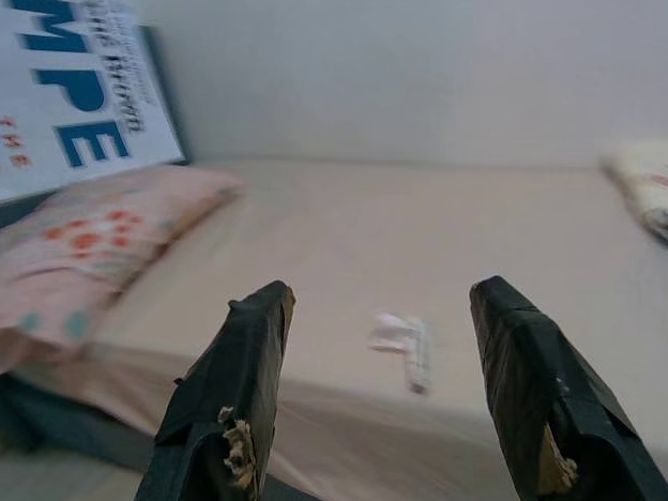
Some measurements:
Which one's nearer, the surface at column 153, row 381 or the surface at column 226, row 430? -> surface at column 226, row 430
Estimate the real-world distance between the surface at column 35, row 310 and the surface at column 226, row 430. I need it in centimetres. Leave out the unit. -> 80.9
Tell me if the surface at column 303, row 485 is farther away than the surface at column 30, row 79. Return a boolean. -> False
What's the depth to the surface at column 408, row 438 in centimetres? Leave out the unit. -> 56.2
